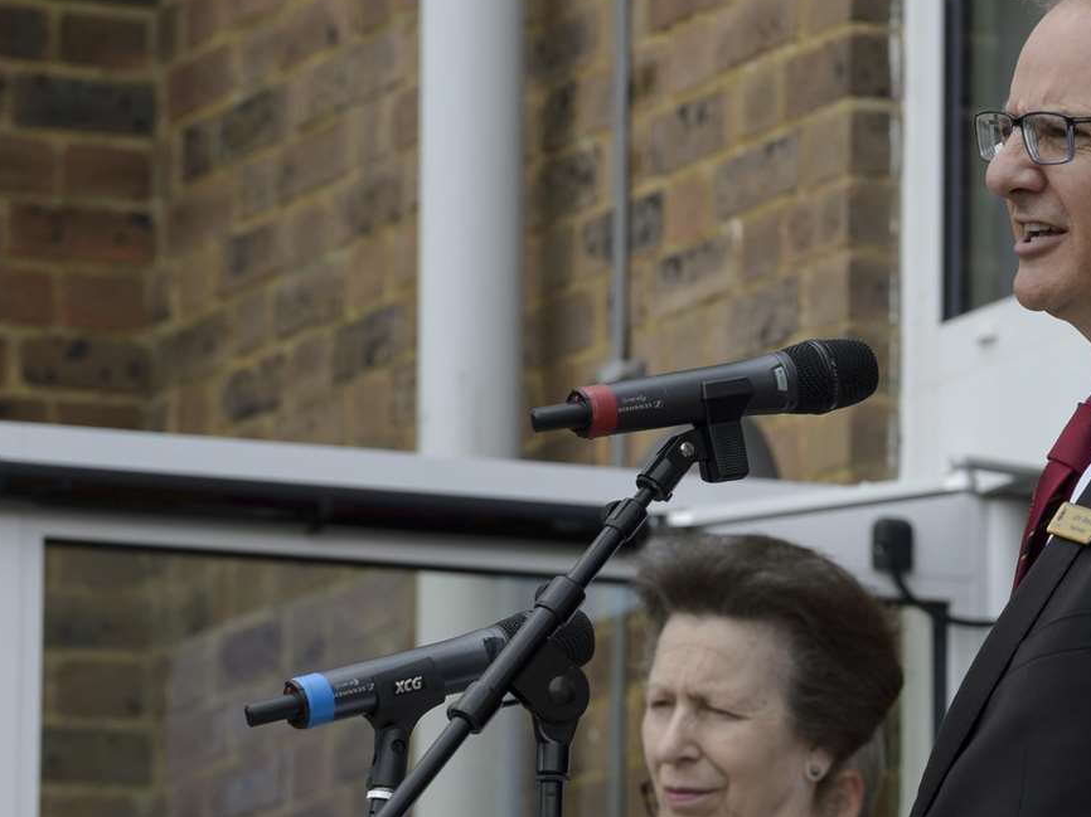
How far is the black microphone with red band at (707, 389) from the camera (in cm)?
661.7
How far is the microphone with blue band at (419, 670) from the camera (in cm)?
657.8
